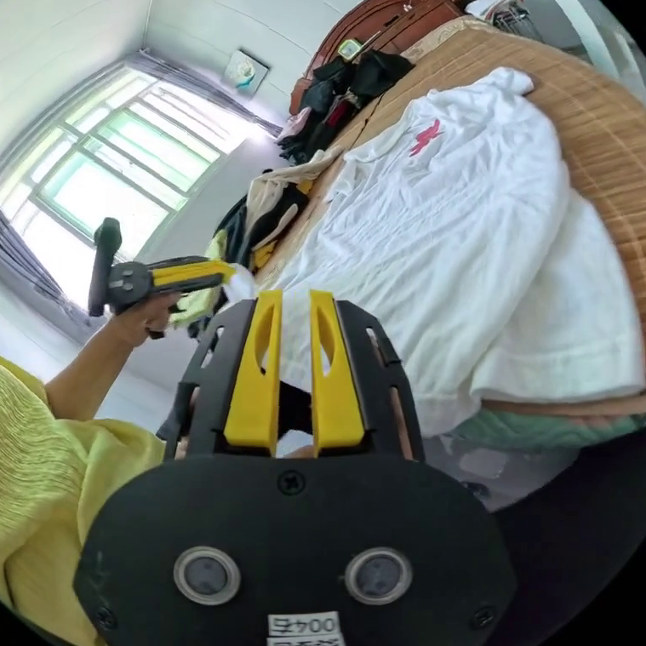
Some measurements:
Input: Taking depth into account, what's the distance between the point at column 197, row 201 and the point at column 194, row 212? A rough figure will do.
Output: 0.1 m
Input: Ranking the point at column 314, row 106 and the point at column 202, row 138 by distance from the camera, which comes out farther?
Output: The point at column 202, row 138
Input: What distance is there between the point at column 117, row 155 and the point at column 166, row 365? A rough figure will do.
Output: 2.1 m
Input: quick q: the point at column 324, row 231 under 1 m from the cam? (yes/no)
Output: Yes
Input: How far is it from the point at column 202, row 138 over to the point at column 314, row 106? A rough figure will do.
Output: 1.5 m
